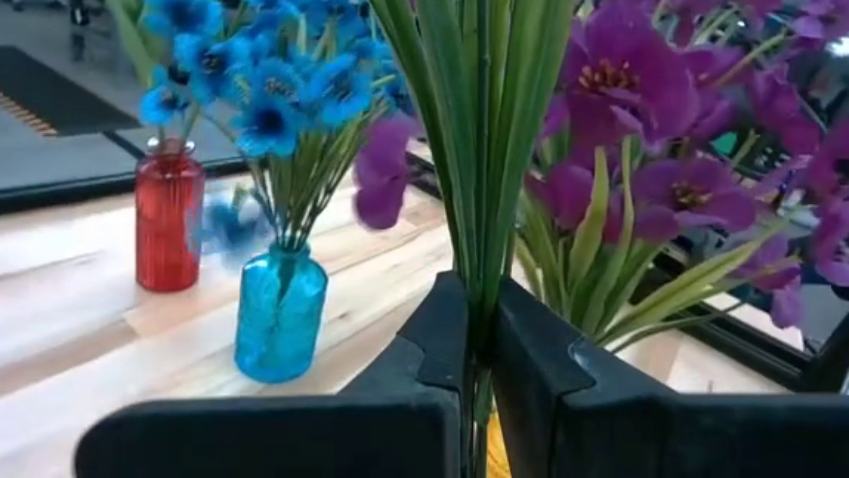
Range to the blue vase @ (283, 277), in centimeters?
34.5
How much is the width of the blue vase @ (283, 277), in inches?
2.4
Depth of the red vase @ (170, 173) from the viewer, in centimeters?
39.2
